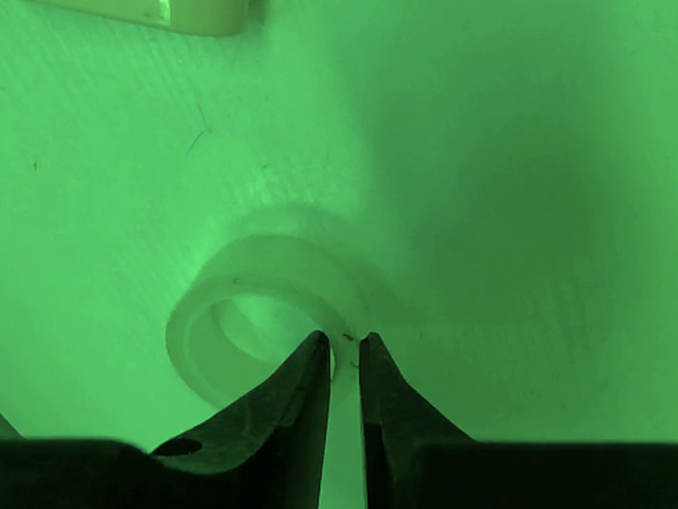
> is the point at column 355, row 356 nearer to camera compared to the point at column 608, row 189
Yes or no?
no
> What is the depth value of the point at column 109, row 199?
approx. 15.1 cm
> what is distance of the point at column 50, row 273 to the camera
approx. 16.7 cm
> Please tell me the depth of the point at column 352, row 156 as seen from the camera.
approx. 13.5 cm
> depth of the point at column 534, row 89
approx. 12.1 cm
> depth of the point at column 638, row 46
approx. 11.3 cm
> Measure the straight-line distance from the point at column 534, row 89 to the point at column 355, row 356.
approx. 8.2 cm
